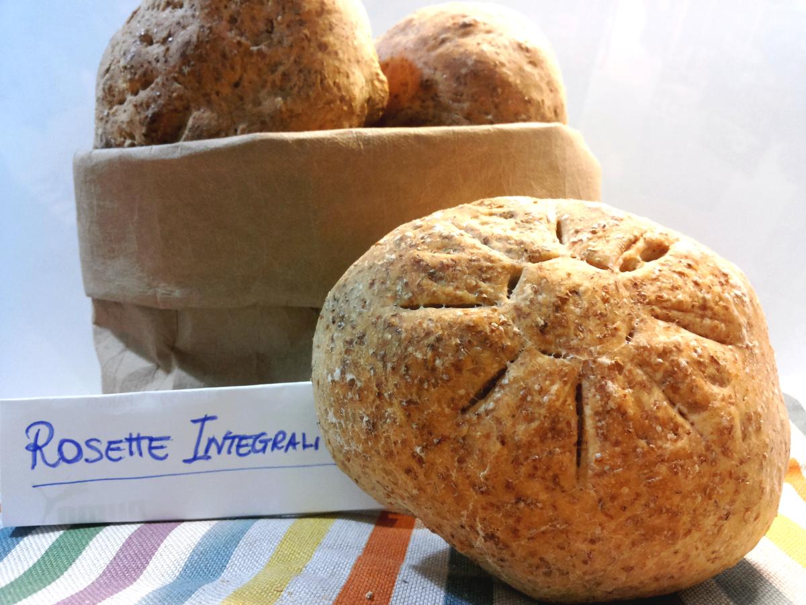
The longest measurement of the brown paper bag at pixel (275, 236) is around sixteen centimetres.
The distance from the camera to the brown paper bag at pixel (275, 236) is thirty-three centimetres.
